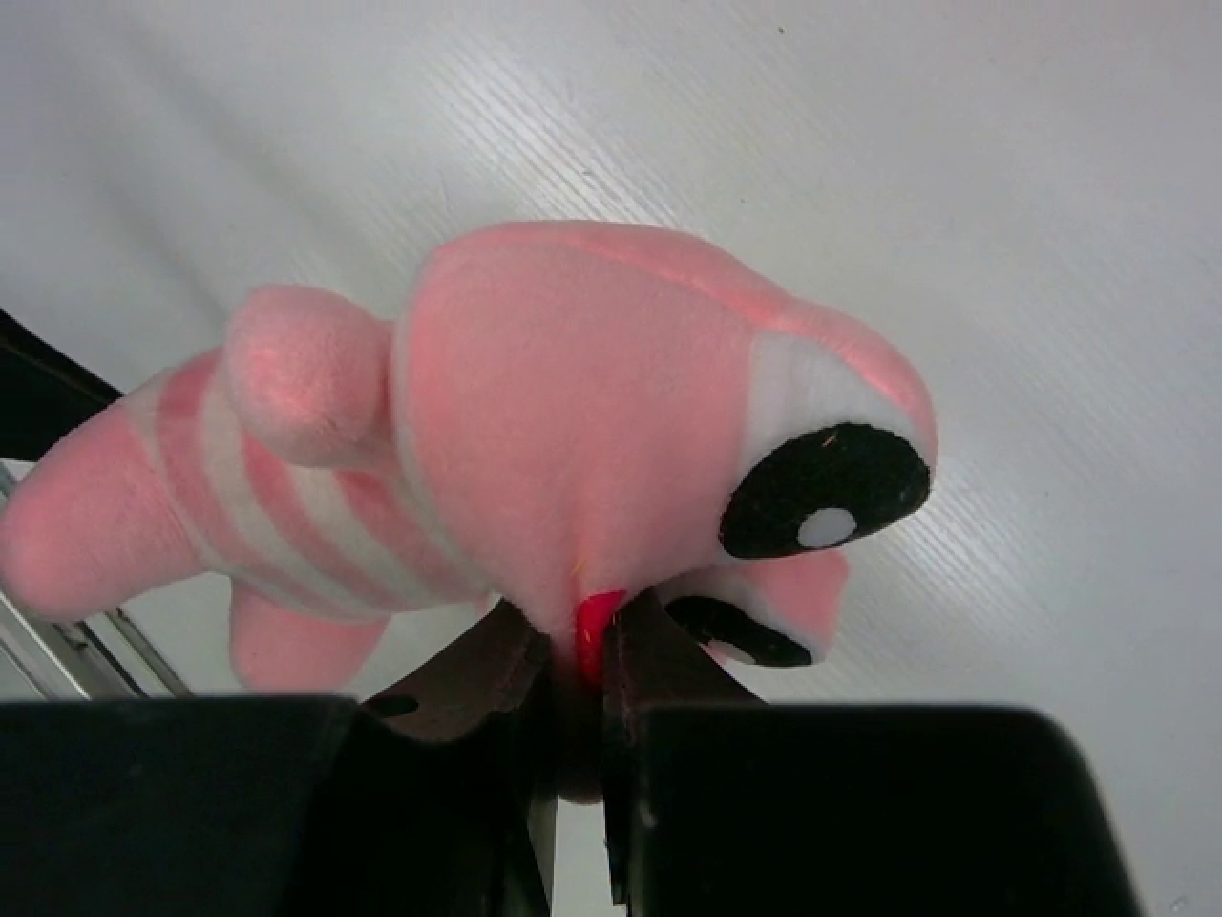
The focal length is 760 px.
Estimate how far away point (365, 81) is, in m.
0.292
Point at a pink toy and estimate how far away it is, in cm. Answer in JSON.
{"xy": [600, 415], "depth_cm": 10.7}
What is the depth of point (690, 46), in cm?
27.2
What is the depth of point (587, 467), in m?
0.107
